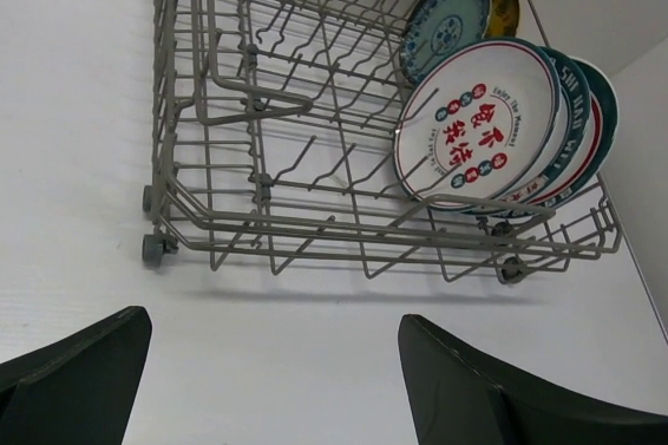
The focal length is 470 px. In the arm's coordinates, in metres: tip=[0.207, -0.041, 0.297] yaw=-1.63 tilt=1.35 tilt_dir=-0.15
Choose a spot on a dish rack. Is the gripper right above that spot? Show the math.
Dish rack: at (238, 112)
Where the gripper would land: (152, 423)
Error right in the image ≈ 0.049 m
Error up in the image ≈ 0.345 m
Image right, in the arm's axes = (cos(yaw), sin(yaw)) = (cos(-1.63), sin(-1.63)) = (-0.059, -0.998)
Image up, in the arm's axes = (-sin(yaw), cos(yaw)) = (0.998, -0.059)
Move = error right · image right + error up · image up = 0.049 · (-0.059, -0.998) + 0.345 · (0.998, -0.059) = (0.341, -0.069) m
Target = tip + move = (0.207, -0.041) + (0.341, -0.069) = (0.548, -0.110) m
Distance to move = √(0.341² + (-0.069)²) = 0.348 m
Lined up (within 0.02 m)? 0.348 ≥ 0.02, so no
